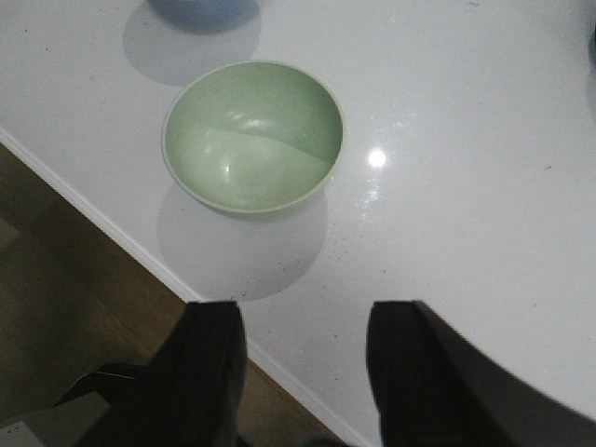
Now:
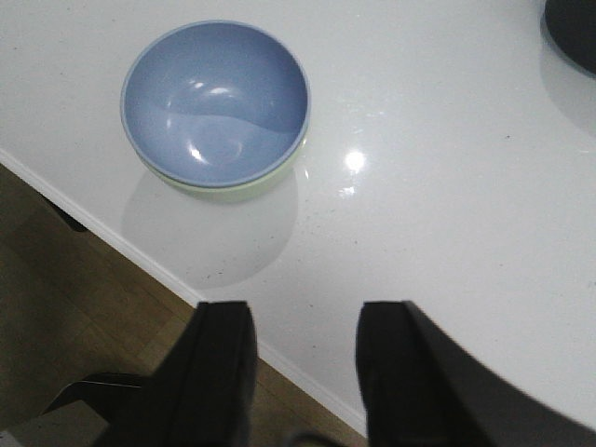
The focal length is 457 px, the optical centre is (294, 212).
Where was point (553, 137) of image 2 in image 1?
out of view
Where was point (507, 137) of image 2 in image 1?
[547, 167]
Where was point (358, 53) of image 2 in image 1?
[395, 70]
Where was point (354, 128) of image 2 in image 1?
[387, 150]
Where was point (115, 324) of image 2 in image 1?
[132, 316]
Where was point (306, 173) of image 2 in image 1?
[336, 195]
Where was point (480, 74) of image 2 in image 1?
[521, 98]
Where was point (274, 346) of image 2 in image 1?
[294, 375]
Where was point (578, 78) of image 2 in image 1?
out of view
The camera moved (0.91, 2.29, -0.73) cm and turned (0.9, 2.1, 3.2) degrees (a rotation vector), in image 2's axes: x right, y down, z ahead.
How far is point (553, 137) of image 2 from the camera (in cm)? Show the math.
In image 1: out of view, so can't triangulate
Depth by eye ≈ 40.0 cm
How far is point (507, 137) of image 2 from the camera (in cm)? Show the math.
In image 1: (547, 167)
Lens distortion: small
Corrected for the turn = (547, 167) rotated by (-0.9, -2.1, -3.2) degrees = (523, 162)
Parallax in y = 162 − 137 = 25 px
Pixels from centre = 162 − 212 = -50 px
Depth = (focal length × move down − pixels from centre × move ahead) / parallax = (457 × 2.29 − (-50) × (-0.73)) / 25 = (1046.53 − 36.5) / 25 = 1010.03 / 25 = 40.4 cm
